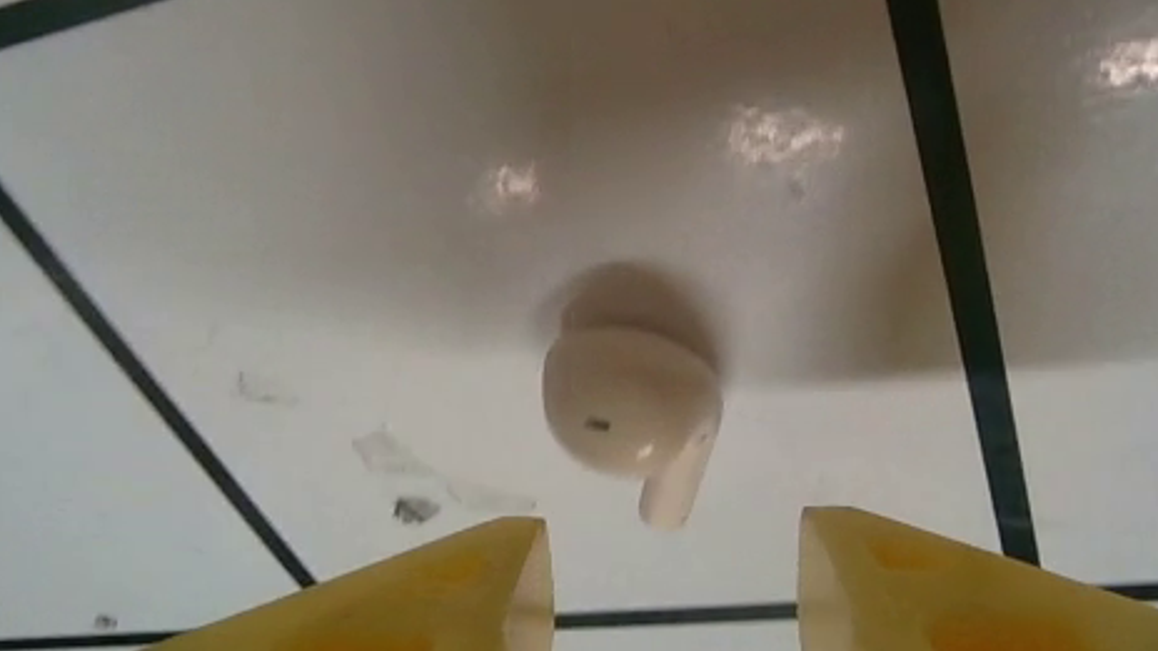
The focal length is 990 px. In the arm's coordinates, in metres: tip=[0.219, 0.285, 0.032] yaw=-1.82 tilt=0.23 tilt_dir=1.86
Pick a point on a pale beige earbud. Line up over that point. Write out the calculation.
Pale beige earbud: pixel (632, 405)
Where the gripper would land: (695, 459)
Offset right in the image ≈ -0.006 m
Offset up in the image ≈ 0.009 m
Image right, in the arm's axes = (cos(yaw), sin(yaw)) = (cos(-1.82), sin(-1.82)) = (-0.247, -0.969)
Image up, in the arm's axes = (-sin(yaw), cos(yaw)) = (0.969, -0.247)
Move = offset right × image right + offset up × image up = -0.006 × (-0.247, -0.969) + 0.009 × (0.969, -0.247) = (0.010, 0.004) m
Target = tip + move = (0.219, 0.285) + (0.010, 0.004) = (0.229, 0.289) m
Distance to move = √(0.010² + 0.004²) = 0.011 m
Lined up before moving (within 0.02 m)? 0.011 < 0.02, so yes
